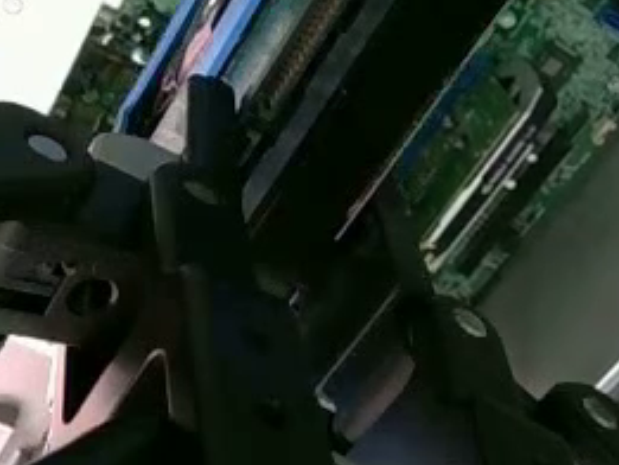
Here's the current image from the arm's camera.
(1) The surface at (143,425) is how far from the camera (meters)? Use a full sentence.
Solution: The camera's distance to the surface at (143,425) comes out to 0.085 m.
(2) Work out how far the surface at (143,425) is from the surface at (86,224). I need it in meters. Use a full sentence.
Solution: A straight line from the surface at (143,425) to the surface at (86,224) would be 0.032 m long.
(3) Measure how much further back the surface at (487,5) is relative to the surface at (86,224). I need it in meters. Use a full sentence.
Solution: In this image, the surface at (487,5) is behind the surface at (86,224) by roughly 0.023 m.
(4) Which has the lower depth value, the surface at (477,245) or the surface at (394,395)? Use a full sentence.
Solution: Looking at the surface at (477,245) and the surface at (394,395), the camera sits closer to the surface at (394,395).
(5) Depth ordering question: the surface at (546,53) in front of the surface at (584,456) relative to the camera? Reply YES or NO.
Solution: NO
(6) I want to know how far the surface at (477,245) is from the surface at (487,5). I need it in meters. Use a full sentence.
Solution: Taking depth into account, the surface at (477,245) and the surface at (487,5) are 0.387 m apart.
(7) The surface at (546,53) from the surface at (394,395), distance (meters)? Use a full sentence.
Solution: Measured point to point, the surface at (546,53) and the surface at (394,395) are 0.373 m apart.
